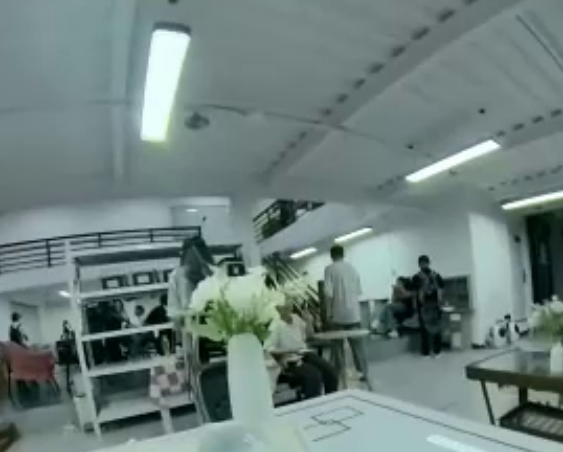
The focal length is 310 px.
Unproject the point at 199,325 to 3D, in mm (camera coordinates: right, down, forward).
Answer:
(-139, 161, 504)

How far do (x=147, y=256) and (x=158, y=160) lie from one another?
1.075 meters

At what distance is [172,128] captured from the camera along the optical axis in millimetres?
3062

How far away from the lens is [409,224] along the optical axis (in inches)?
201.51

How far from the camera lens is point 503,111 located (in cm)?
298.3

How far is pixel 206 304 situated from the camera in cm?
49.1

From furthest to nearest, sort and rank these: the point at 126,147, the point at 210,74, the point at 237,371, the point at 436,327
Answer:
the point at 436,327
the point at 126,147
the point at 210,74
the point at 237,371

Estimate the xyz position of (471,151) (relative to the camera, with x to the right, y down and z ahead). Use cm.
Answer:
(188.9, -86.2, 310.6)

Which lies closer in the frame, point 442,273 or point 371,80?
point 371,80

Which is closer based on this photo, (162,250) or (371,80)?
(371,80)

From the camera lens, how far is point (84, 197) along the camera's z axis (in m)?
3.396

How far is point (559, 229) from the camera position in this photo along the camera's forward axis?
4643 mm

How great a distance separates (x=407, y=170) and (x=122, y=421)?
468.7 centimetres

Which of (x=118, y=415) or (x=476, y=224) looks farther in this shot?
(x=476, y=224)

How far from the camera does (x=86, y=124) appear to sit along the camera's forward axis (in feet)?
8.743

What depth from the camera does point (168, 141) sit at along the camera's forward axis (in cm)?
323.7

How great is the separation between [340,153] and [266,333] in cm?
349.0

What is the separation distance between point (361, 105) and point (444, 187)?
8.678 ft

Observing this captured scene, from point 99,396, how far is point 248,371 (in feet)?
11.538

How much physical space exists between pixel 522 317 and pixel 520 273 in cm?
74.8

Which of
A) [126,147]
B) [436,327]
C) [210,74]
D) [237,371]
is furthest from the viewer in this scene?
[436,327]

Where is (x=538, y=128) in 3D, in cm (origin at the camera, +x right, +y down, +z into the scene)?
(263.4, -123.8, 297.9)

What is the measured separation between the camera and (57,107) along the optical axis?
7.726 ft
